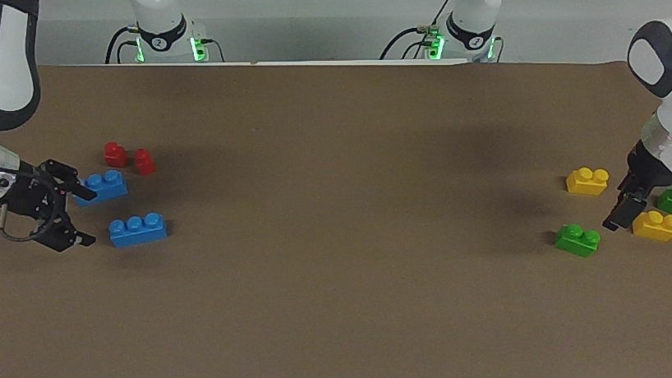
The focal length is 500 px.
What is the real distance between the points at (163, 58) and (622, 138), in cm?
112.1
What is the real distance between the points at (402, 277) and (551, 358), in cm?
27.8
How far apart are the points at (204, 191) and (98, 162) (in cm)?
24.0
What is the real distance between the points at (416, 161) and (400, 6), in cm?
99.3
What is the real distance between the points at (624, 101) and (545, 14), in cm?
87.7
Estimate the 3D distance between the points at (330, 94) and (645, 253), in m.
0.721
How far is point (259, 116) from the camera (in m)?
1.147
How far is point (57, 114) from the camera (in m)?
1.134
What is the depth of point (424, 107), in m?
1.176
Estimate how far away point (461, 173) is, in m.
1.068
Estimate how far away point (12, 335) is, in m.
0.855
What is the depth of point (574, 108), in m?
1.176
